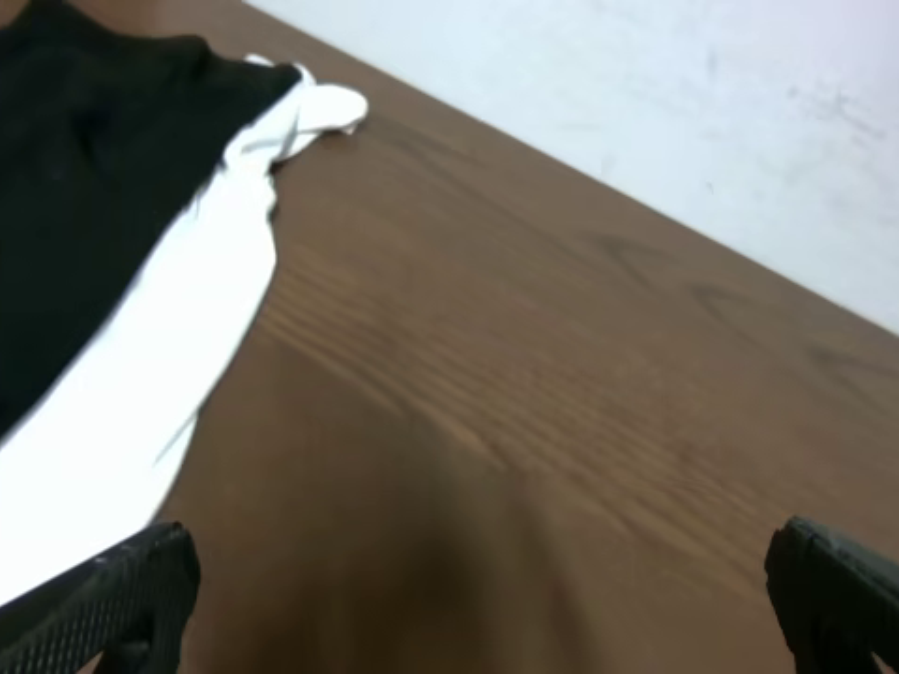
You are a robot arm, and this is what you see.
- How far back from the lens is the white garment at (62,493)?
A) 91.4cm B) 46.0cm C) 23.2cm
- C
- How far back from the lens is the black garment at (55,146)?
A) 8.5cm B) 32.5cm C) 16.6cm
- B
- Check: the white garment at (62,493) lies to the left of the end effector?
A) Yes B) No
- A
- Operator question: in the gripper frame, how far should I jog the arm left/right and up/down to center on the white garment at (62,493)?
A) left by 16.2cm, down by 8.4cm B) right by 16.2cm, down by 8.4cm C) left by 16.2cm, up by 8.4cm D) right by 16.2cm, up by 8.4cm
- A
